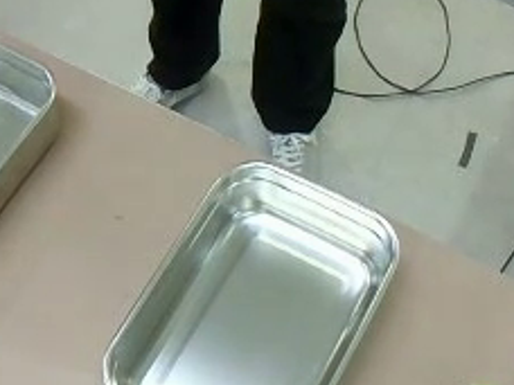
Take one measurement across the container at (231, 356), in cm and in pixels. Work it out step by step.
True size ~ 13.4 cm
Edge pixels: (165, 261), (343, 368)
Size in the image = sqrt((343 - 165)**2 + (368 - 261)**2) = 208 px
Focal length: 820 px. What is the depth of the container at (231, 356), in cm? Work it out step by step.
Distance = focal length * true size / size in the image = 820 * 13.4 / 208 = 52.8 cm
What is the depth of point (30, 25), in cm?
188.5
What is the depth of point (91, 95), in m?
0.638
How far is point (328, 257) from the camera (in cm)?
55.9
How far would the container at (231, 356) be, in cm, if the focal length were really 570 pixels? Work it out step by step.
Distance = focal length * true size / size in the image = 570 * 13.4 / 208 = 36.7 cm
